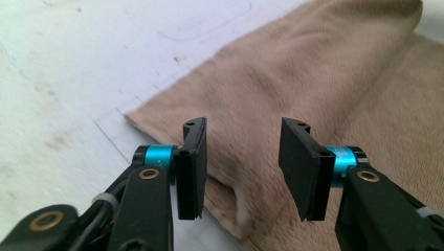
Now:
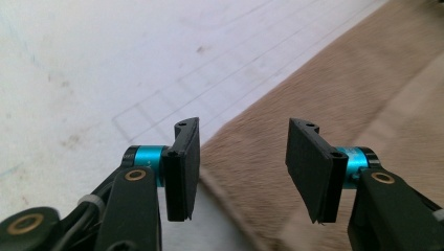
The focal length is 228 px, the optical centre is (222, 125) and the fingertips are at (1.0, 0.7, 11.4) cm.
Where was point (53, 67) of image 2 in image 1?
[40, 79]
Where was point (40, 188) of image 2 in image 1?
[27, 185]
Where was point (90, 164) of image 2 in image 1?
[74, 162]
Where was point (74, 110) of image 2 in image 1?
[59, 115]
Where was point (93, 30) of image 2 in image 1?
[78, 45]
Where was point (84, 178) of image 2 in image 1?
[68, 174]
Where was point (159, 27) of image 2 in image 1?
[139, 40]
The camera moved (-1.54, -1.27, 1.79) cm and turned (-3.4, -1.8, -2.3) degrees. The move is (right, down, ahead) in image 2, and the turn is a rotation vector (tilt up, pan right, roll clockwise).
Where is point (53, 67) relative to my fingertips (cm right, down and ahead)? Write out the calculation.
In image 1: (40, 79)
Lens distortion: small
With the camera's turn undone = (40, 79) rotated by (3.4, 1.8, 2.3) degrees = (51, 59)
Shift in y = 59 - 67 = -8 px, too small to triangulate
Depth by eye ≈ 18.5 cm
Right of the camera = (x - centre x) · depth / focal length = (53 - 222) · 18.5 / 228 = -13.7 cm
Down from the camera = (y - centre y) · depth / focal length = (67 - 125) · 18.5 / 228 = -4.7 cm
From the fingertips = (right, down, depth) - fingertips = (-13.7, -4.7, 18.5) - (1.0, 0.7, 11.4) = (-14.7, -5.4, 7.1) cm
Between the fingers? no
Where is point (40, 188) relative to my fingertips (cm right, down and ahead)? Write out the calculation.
In image 1: (27, 185)
Lens distortion: small
With the camera's turn undone = (27, 185) rotated by (3.4, 1.8, 2.3) degrees = (40, 162)
Shift in y = 162 - 188 = -26 px
Pixels from centre = 162 - 125 = 37 px
Depth = (focal length · move down - pixels from centre · move ahead) / shift = (228 · (-1.27) - 37 · 1.79) / (-26) = (-289.56 - 66.23) / (-26) = -355.79 / (-26) = 13.7 cm
Right of the camera ≈ -11.1 cm
Down from the camera ≈ 3.8 cm
From the fingertips = (right, down, depth) - fingertips = (-11.1, 3.8, 13.7) - (1.0, 0.7, 11.4) = (-12.1, 3.1, 2.3) cm
Between the fingers? no
